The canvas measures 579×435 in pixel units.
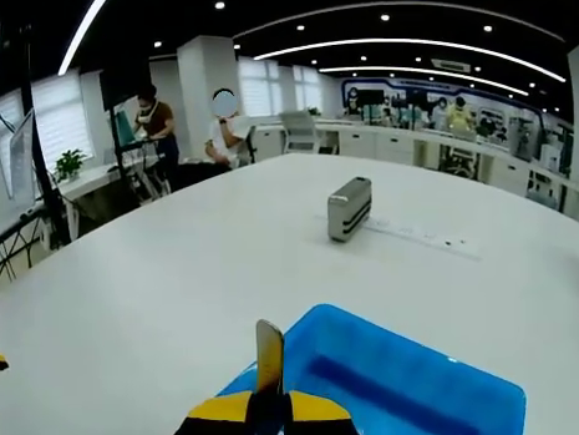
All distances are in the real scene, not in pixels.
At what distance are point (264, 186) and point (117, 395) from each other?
56.7cm

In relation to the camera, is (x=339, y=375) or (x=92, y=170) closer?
(x=339, y=375)

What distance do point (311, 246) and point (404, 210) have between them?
0.754 ft

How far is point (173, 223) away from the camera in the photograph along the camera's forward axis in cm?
48.0

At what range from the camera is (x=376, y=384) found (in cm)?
15.3

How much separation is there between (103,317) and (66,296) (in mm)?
119

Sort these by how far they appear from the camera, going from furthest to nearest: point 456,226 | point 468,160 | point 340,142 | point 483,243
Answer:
point 468,160 → point 340,142 → point 456,226 → point 483,243

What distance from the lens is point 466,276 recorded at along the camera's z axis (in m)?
0.28

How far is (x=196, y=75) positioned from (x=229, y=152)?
2.15 m

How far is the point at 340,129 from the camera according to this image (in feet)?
8.59

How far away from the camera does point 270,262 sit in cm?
33.1

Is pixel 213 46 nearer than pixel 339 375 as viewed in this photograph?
No

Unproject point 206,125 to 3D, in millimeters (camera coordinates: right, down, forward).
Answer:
(-1181, -1395, 3580)

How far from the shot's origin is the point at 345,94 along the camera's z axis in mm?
6395

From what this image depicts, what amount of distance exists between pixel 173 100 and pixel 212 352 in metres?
4.88

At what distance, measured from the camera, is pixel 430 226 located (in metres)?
0.41

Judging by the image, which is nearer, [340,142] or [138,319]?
[138,319]

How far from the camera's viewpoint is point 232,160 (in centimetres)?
212.8

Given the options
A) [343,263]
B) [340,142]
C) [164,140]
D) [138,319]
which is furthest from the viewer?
[340,142]

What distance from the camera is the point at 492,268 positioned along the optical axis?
0.29 meters

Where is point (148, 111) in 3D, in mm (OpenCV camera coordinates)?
(-1252, -1040, 2052)

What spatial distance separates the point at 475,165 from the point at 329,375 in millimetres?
5050

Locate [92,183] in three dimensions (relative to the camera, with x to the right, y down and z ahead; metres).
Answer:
(-1.446, -0.323, 1.563)
